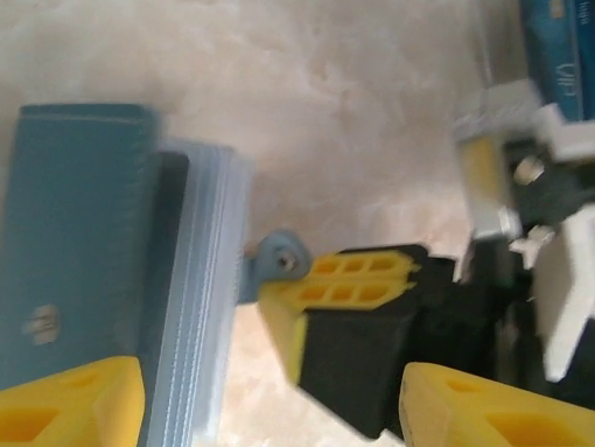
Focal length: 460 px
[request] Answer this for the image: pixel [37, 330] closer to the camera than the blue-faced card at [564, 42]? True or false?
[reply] True.
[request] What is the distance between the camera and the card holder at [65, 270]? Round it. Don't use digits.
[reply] Twelve centimetres.
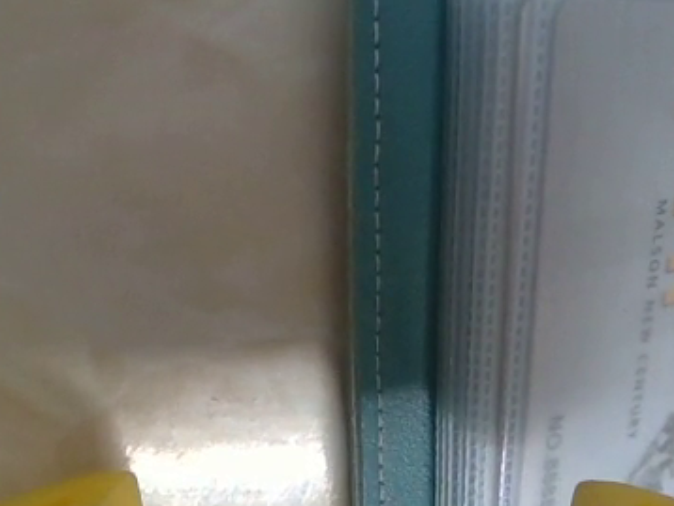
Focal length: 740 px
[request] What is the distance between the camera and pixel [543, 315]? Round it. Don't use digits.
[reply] Ten centimetres.
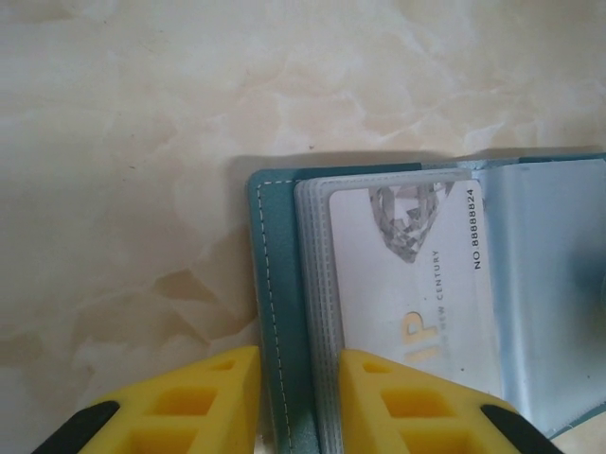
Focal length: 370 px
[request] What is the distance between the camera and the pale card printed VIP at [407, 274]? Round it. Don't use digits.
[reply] Ten centimetres.
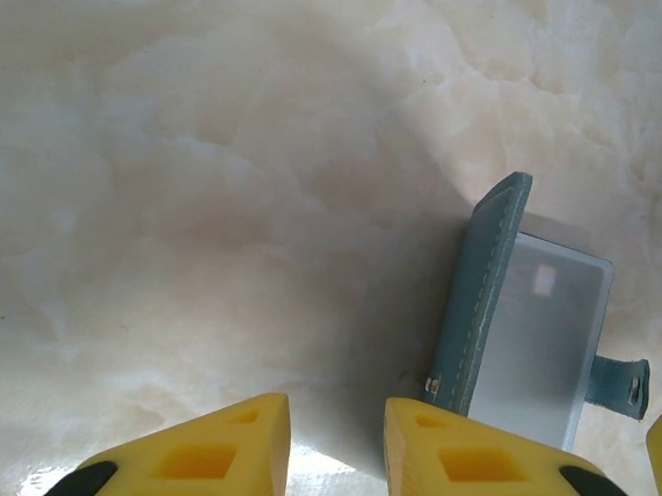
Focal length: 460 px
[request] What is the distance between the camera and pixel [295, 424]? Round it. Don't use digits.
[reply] Fourteen centimetres.
